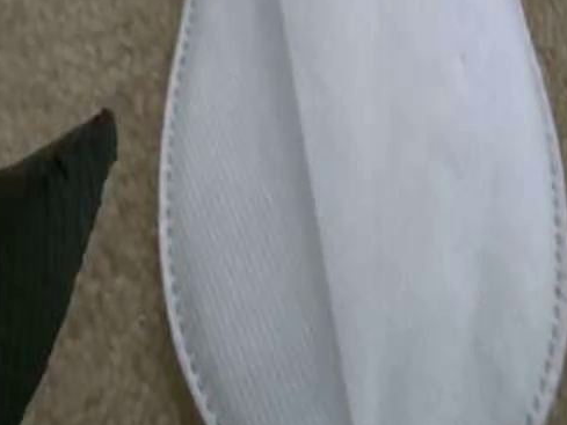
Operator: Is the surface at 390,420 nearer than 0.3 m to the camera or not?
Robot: yes
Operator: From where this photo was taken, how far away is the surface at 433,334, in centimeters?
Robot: Estimated at 14.2 cm.
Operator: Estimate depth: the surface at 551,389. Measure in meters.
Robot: 0.143 m or so.
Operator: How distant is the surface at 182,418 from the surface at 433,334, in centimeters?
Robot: Around 6.5 cm, point to point.
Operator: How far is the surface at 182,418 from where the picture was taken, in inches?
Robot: It's about 5.9 in away.
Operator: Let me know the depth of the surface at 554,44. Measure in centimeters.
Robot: 17.4 cm.
